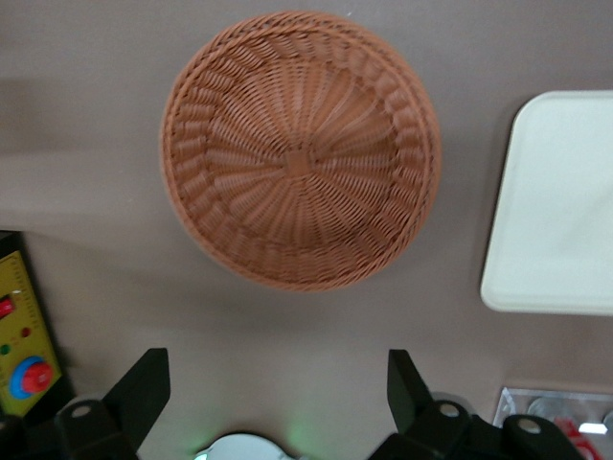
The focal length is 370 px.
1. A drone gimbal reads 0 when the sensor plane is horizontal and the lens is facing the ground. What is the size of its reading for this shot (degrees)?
about 24 degrees
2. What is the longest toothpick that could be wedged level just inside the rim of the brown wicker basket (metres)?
about 0.272m
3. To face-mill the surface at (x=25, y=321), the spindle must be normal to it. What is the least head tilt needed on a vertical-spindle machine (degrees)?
about 89 degrees
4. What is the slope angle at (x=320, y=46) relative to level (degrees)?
about 63 degrees
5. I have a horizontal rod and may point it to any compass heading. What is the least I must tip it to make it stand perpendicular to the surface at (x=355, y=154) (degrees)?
about 88 degrees
